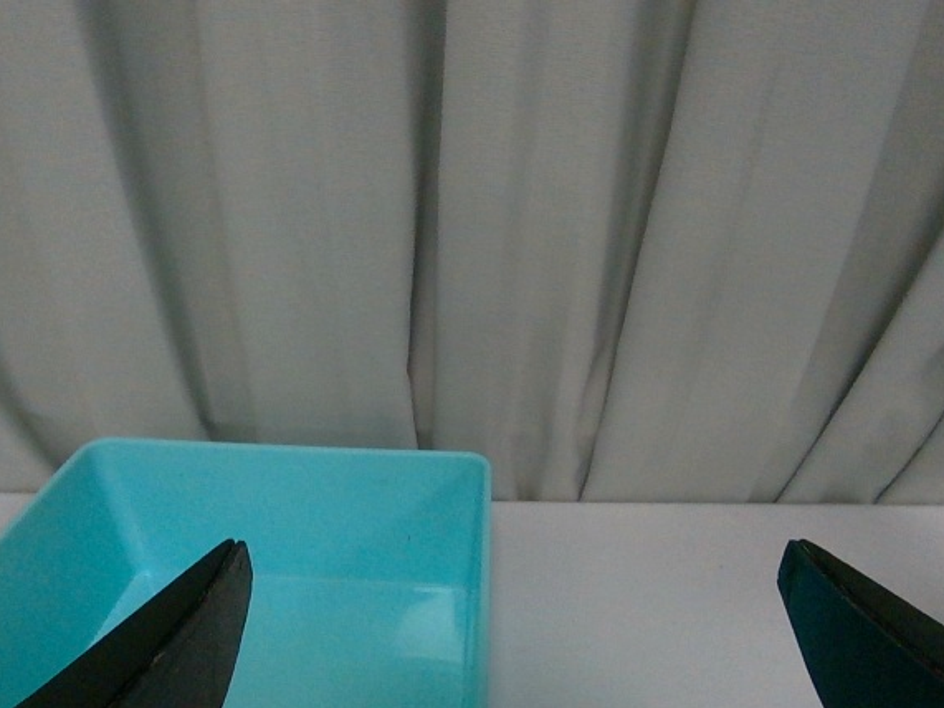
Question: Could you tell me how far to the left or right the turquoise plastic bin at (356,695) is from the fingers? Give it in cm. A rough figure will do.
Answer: left: 6

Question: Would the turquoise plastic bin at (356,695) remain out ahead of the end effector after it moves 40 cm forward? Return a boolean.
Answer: False

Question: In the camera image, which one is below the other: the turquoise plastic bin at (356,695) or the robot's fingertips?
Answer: The turquoise plastic bin at (356,695)

